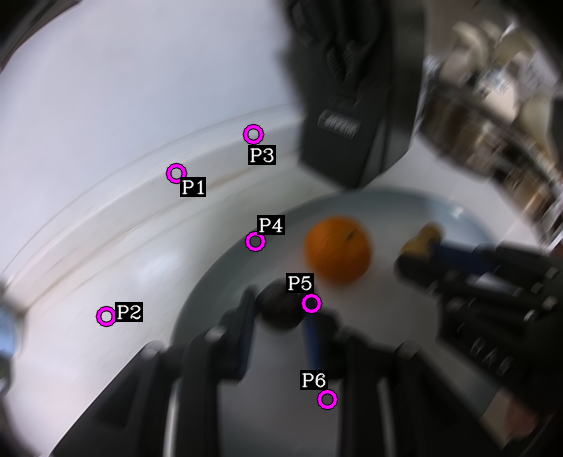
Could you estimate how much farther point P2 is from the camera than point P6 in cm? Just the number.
3.2
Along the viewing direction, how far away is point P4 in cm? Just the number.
15.5
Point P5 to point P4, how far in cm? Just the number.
7.2
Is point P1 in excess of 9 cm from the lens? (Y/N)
Y.
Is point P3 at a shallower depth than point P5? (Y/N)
N.
